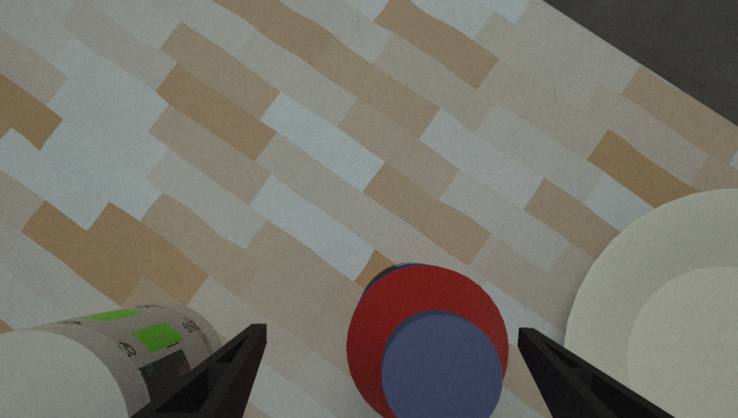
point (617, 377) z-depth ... 10 inches
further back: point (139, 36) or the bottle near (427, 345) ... point (139, 36)
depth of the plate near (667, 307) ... 10 inches
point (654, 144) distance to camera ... 10 inches
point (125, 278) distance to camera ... 10 inches
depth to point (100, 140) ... 11 inches
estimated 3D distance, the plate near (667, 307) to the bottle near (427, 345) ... 7 inches
